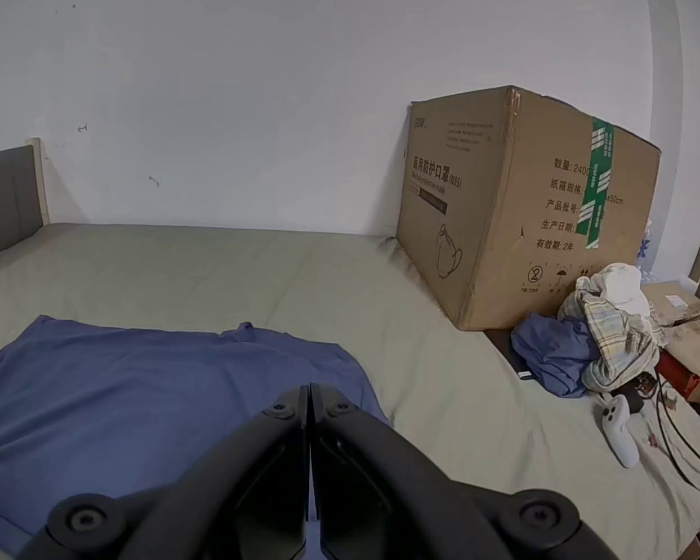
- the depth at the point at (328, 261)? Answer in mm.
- 911mm
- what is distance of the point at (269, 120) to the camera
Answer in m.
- 0.963m
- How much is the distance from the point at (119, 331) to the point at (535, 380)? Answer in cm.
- 77.4cm
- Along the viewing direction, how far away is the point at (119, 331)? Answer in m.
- 0.490m
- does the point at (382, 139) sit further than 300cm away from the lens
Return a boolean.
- false
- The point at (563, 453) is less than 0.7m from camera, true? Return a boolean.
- true
